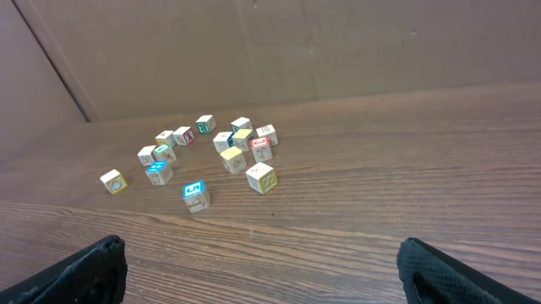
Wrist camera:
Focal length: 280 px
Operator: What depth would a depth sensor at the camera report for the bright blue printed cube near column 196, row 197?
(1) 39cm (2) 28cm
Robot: (1) 39cm
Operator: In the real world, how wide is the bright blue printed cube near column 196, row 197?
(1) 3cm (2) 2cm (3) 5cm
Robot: (1) 3cm
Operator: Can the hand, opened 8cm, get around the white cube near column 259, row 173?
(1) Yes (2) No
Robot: (1) Yes
